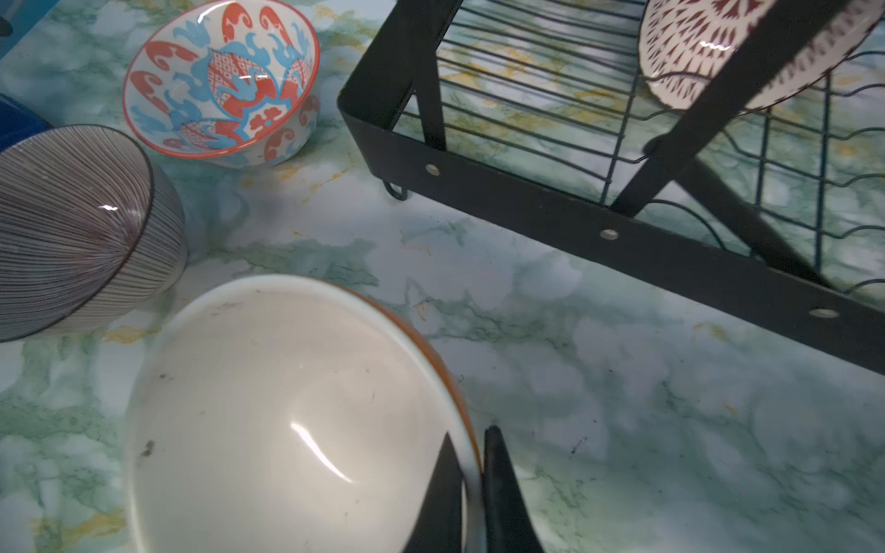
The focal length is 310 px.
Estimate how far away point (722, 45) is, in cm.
21.1
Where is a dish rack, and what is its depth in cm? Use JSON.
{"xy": [502, 112], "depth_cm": 24.9}
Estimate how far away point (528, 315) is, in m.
0.199
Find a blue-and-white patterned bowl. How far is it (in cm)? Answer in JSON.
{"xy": [219, 97], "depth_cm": 23.8}
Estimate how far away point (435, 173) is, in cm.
17.1
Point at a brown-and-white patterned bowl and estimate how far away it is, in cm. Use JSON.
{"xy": [93, 248], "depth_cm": 20.5}
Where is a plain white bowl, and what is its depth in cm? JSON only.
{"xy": [293, 413], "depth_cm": 12.5}
